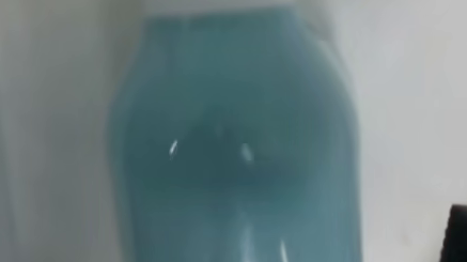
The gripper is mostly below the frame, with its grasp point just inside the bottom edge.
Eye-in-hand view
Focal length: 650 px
(1) Please tell me the depth of the sharpener as seen from the camera. I need it in centimeters. Number only.
Solution: 20.5
(2) how far sideways is the sharpener from the tool tip
I need it in centimeters.
Solution: right by 1.0
